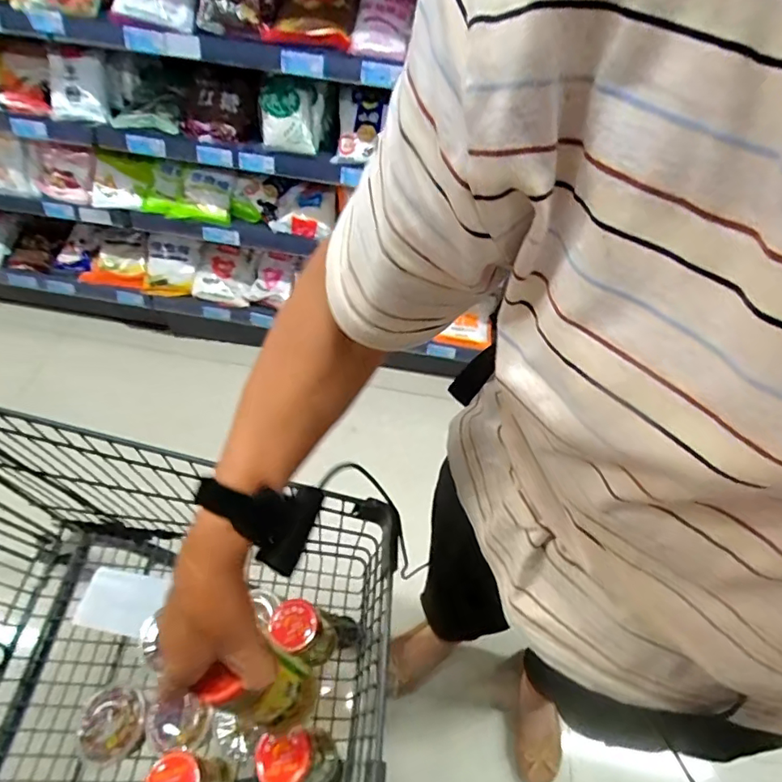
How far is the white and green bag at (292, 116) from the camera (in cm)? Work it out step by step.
Opposite edges: (297, 78), (297, 154)
Physical span ~ 16.5 cm
Span in pixels = 154 - 78 = 76 px
Focal length ~ 520 px
Distance from the camera = focal length * physical span / span in pixels = 520 * 16.5 / 76 = 112.9 cm
